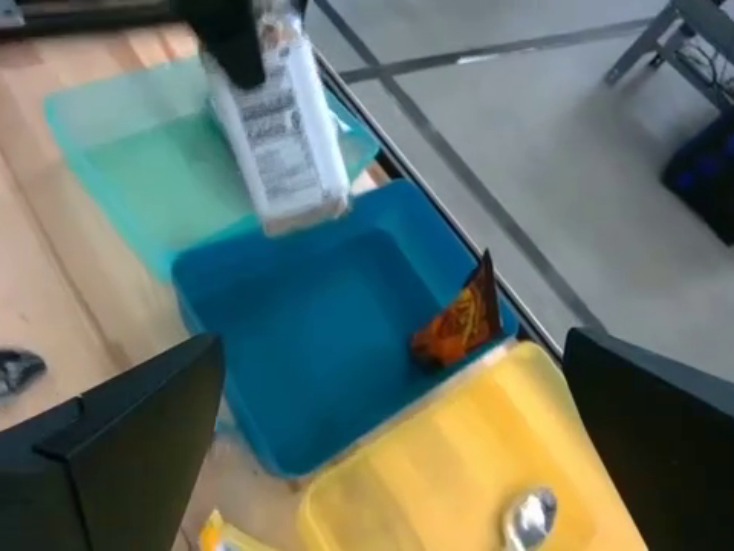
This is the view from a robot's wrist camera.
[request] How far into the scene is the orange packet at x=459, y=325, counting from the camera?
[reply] Approx. 41.9 cm.
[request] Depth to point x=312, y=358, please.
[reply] Approx. 44.1 cm.
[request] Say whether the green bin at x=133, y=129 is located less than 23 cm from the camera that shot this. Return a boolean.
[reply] False
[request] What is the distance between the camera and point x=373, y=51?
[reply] Approx. 220.6 cm.
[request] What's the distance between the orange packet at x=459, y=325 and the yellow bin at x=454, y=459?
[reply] Approx. 12.2 cm.
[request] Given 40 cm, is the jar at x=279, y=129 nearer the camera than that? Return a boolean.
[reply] True
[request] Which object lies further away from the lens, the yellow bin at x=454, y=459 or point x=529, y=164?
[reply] Point x=529, y=164.
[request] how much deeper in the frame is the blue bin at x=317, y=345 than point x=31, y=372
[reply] Approx. 11.2 cm.
